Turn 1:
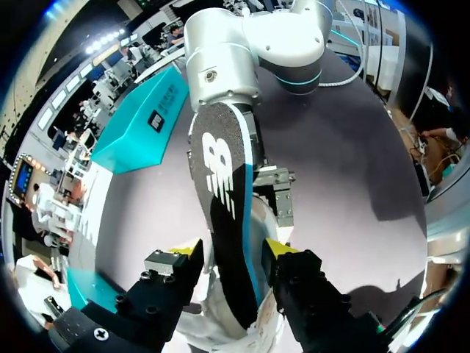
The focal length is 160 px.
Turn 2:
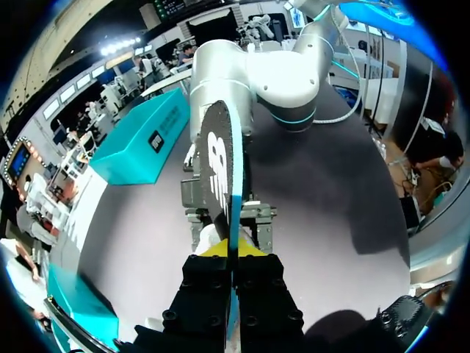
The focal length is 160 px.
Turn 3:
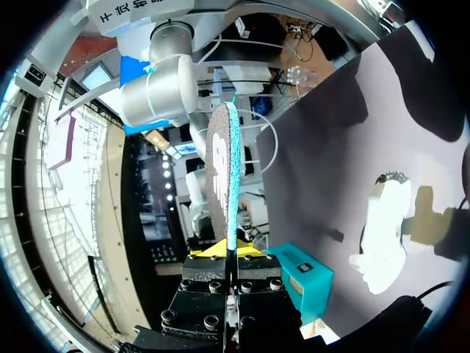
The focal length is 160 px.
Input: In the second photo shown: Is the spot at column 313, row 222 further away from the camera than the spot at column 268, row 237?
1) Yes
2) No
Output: 1) Yes
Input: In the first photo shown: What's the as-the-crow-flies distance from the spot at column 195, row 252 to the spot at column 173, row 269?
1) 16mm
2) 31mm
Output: 2) 31mm
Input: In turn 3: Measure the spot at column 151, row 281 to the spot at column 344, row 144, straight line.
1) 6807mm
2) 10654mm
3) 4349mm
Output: 1) 6807mm
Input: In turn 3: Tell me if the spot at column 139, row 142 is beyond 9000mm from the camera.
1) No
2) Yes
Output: 1) No
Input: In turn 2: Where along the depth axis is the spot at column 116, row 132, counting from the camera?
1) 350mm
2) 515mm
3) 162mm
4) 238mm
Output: 2) 515mm
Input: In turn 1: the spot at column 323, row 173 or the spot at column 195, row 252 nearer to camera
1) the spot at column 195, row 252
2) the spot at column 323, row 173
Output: 1) the spot at column 195, row 252
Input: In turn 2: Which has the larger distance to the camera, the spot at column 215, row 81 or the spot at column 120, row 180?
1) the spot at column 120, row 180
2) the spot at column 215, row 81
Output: 1) the spot at column 120, row 180
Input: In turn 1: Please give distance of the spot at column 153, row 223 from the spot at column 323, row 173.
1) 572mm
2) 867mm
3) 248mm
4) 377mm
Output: 4) 377mm
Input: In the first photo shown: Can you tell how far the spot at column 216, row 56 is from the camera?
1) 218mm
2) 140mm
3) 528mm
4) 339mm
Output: 2) 140mm
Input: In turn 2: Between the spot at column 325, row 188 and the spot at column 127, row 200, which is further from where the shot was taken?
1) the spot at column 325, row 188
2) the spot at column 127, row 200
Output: 2) the spot at column 127, row 200
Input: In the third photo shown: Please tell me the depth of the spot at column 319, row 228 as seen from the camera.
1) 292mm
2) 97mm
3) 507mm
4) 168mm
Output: 3) 507mm
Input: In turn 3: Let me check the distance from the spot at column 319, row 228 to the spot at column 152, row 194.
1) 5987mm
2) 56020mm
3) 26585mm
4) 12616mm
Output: 1) 5987mm
